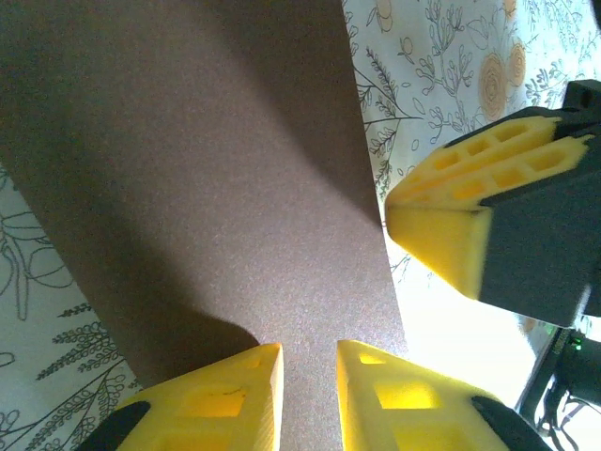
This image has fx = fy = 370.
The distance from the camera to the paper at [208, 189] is 9.9 centimetres.
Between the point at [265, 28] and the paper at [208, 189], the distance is 5.1 centimetres.
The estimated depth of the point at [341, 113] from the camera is 13.1 centimetres.
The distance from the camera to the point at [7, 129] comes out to 7.1 centimetres.
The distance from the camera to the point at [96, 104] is 8.0 centimetres.
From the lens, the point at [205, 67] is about 9.5 centimetres away.
